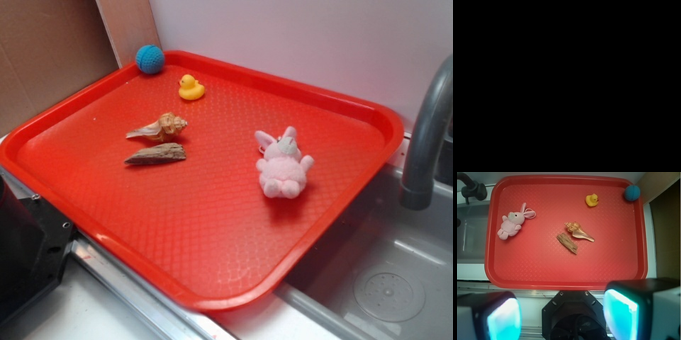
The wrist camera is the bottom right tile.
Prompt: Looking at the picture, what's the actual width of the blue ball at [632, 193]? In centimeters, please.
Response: 4.0 cm

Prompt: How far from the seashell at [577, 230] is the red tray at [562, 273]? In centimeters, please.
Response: 11.0 cm

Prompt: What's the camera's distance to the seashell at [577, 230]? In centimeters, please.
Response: 27.1 cm

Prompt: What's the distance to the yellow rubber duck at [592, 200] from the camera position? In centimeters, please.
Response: 28.7 cm

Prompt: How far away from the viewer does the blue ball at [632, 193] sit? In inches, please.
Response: 11.2 in

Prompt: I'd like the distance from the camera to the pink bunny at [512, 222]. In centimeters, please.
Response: 26.6 cm

